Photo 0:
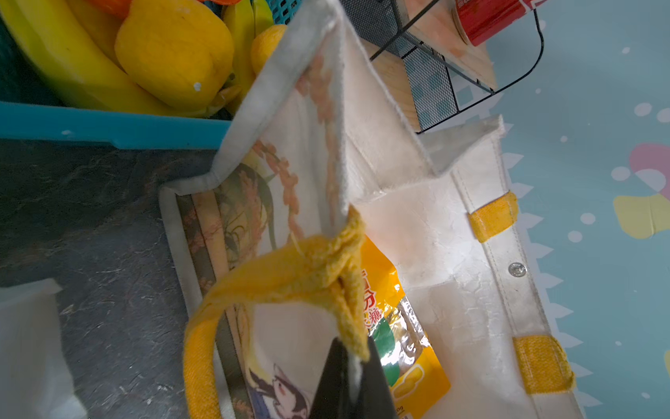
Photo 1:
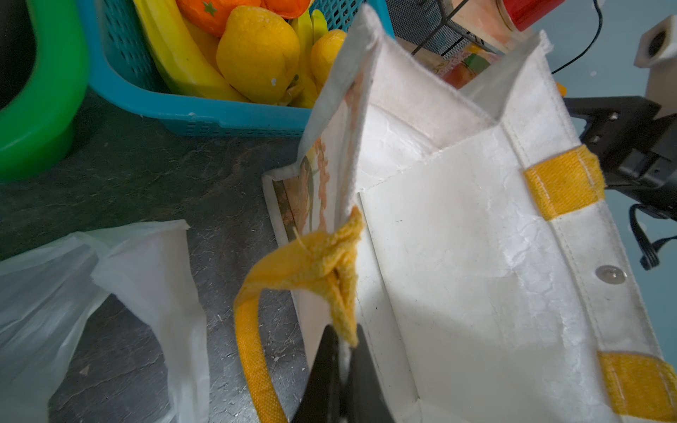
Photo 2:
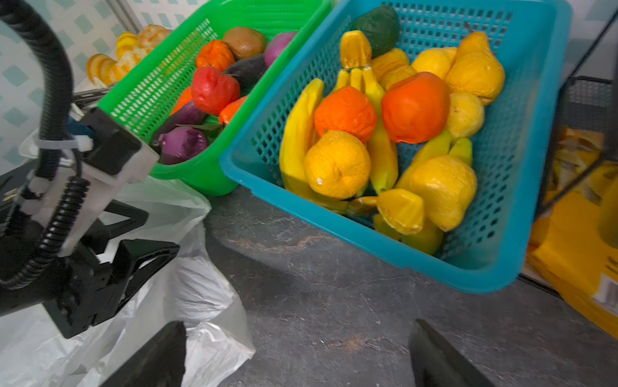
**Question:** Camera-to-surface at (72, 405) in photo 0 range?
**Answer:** Looks like 18.0 centimetres.

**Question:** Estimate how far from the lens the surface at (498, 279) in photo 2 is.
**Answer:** It's 17.0 centimetres away.

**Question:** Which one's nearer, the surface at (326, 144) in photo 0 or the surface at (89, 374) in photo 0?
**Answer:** It's the surface at (326, 144) in photo 0.

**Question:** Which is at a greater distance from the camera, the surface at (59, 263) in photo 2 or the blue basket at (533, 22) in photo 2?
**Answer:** The blue basket at (533, 22) in photo 2 is deeper.

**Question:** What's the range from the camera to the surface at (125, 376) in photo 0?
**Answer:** It's 19.7 centimetres away.

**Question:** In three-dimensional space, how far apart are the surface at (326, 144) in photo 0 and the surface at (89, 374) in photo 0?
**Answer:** My estimate is 22.2 centimetres.

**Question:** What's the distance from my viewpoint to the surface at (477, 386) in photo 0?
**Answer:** 23.2 centimetres.

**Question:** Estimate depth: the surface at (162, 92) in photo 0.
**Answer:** That's 17.9 centimetres.

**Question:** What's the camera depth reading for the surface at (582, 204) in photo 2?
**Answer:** 19.8 centimetres, roughly.

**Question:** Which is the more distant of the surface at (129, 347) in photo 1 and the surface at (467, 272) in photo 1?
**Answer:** The surface at (467, 272) in photo 1.

